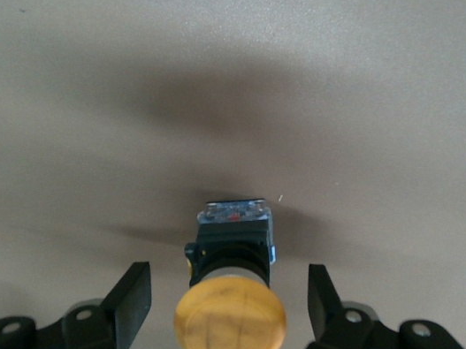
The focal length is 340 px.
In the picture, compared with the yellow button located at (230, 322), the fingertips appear higher.
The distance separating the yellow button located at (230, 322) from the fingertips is 5 cm.
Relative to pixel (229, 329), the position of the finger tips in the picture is higher.
